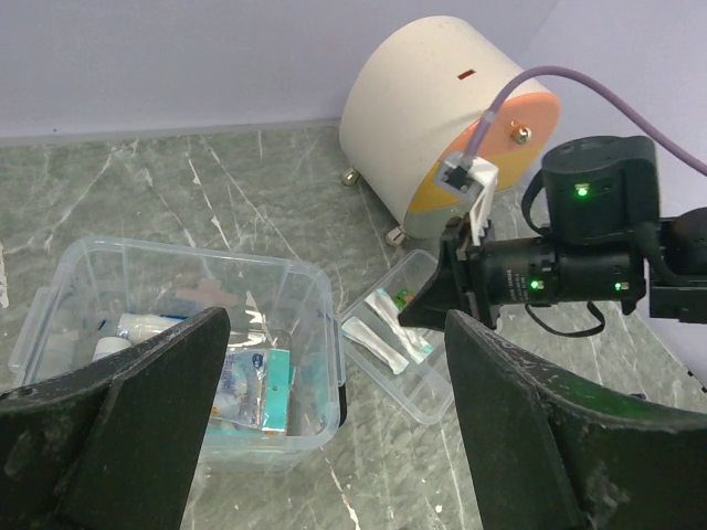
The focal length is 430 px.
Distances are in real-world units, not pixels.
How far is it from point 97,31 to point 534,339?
2.194ft

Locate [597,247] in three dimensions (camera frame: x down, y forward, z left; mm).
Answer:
(-15, 322, -184)

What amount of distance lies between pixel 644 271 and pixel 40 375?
1.452 ft

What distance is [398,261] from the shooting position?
612mm

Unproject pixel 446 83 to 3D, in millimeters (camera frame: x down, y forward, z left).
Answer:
(-202, 472, -103)

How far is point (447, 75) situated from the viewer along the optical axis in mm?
475

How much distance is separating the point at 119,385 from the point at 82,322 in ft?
1.208

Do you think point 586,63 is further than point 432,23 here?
Yes

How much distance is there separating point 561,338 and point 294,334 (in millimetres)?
406

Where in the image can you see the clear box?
[166,256]

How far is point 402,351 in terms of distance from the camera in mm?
525

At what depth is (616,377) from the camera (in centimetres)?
62.1

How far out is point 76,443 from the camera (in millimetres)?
68

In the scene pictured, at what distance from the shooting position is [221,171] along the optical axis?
60.0 cm

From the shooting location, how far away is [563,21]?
2.536 ft

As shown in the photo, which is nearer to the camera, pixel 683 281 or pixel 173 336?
pixel 173 336

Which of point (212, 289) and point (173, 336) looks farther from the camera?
point (212, 289)

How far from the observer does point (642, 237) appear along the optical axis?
29.5 cm
